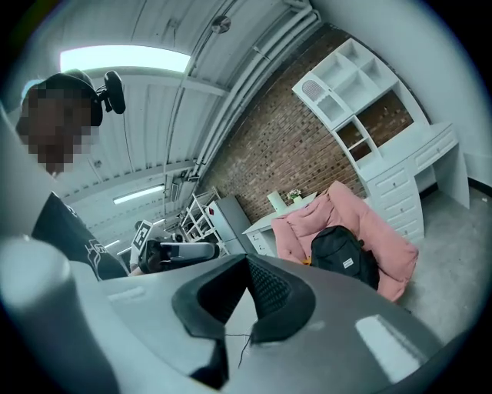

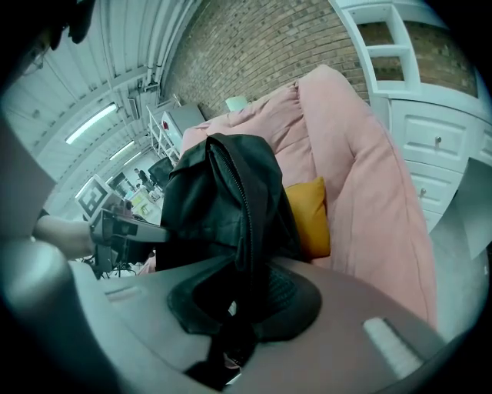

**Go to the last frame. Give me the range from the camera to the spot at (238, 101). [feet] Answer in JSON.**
{"answer_ft": 3.3}

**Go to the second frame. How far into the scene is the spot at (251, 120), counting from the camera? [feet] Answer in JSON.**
{"answer_ft": 1.1}

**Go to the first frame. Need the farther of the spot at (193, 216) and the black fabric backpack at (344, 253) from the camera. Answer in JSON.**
{"answer": "spot at (193, 216)"}

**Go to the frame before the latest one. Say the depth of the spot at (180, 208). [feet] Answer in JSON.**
{"answer_ft": 14.9}

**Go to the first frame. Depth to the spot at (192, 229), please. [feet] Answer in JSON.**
{"answer_ft": 11.8}

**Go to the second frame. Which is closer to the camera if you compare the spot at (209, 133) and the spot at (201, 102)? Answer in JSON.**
{"answer": "spot at (209, 133)"}

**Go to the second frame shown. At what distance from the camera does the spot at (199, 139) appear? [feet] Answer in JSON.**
{"answer_ft": 1.5}

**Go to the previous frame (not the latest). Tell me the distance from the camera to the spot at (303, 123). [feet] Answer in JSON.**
{"answer_ft": 4.3}

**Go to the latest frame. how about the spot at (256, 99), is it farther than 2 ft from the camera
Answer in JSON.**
{"answer": true}

